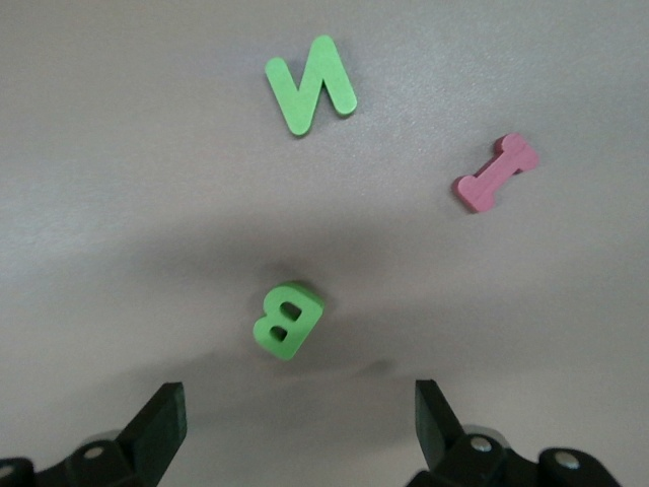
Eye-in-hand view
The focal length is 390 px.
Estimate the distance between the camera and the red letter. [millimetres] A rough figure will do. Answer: 156
